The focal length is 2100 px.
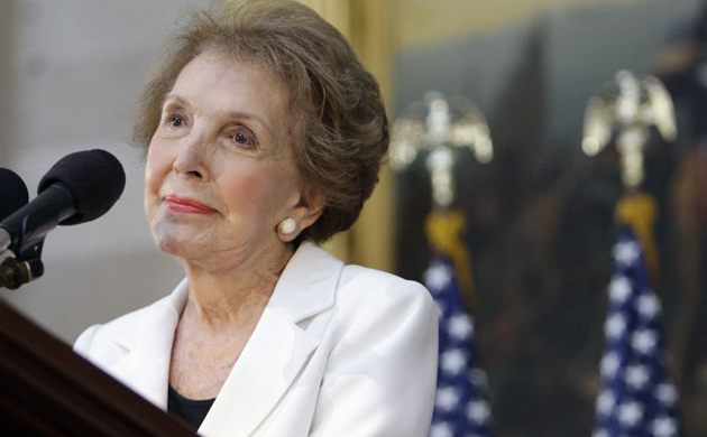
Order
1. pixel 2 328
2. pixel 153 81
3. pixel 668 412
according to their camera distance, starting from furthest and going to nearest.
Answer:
1. pixel 668 412
2. pixel 153 81
3. pixel 2 328

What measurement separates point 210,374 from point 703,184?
337 inches

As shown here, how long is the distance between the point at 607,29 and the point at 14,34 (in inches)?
150

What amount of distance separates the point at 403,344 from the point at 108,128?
8572mm

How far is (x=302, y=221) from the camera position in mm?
5129

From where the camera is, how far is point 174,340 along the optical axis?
5.15m

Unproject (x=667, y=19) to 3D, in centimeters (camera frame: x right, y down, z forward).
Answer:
(199, -126, 1329)

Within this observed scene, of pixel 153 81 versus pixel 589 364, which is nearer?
pixel 153 81

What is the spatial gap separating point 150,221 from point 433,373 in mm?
764

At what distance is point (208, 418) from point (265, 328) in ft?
0.95

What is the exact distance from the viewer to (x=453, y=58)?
14.4 metres

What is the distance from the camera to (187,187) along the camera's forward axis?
4.69 m

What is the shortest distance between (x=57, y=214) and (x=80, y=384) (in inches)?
42.5

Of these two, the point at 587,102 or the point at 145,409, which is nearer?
the point at 145,409

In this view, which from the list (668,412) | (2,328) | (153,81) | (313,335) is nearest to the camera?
(2,328)

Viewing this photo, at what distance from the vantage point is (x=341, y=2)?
1307 cm

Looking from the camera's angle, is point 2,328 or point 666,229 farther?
point 666,229

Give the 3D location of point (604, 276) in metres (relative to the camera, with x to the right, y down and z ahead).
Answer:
(1.59, 0.37, 13.30)

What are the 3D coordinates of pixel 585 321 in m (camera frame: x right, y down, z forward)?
(1.47, 0.65, 13.35)

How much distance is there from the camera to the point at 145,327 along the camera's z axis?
514cm

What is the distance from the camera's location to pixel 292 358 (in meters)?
4.51

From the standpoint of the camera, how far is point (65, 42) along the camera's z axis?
42.8 ft

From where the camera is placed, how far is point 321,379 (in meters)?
4.48
